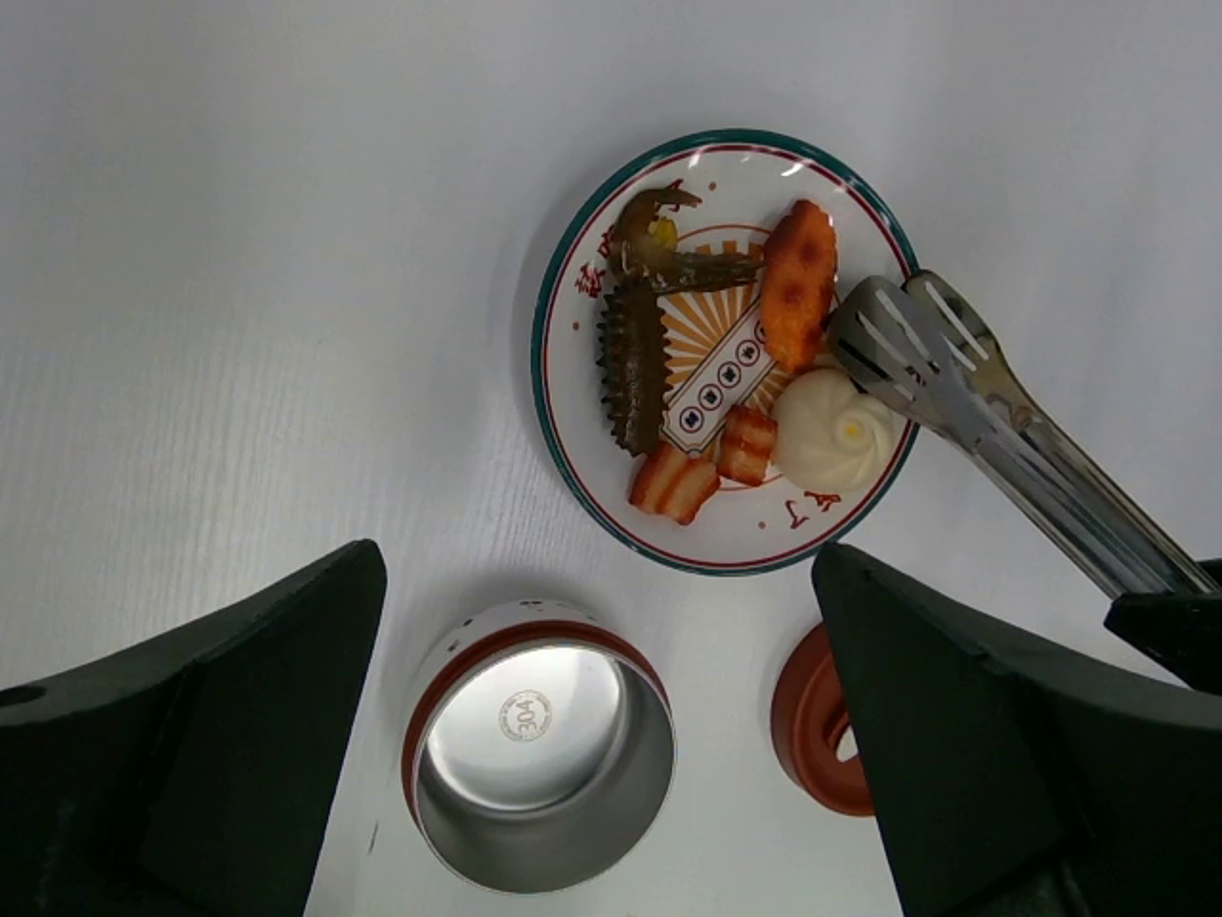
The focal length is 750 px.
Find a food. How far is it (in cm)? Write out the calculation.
Pixel: (799, 249)
Edge pixels: (790, 371), (804, 202)
Size in pixels = sqrt((804 - 790)**2 + (371 - 202)**2) = 170 px
True size ~ 7.7 cm
Distance from the camera = focal length * true size / size in pixels = 750 * 7.7 / 170 = 34.0 cm
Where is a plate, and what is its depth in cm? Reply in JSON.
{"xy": [749, 176], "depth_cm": 33.2}
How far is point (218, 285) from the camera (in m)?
0.289
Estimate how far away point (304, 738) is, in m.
0.111
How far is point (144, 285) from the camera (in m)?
0.282
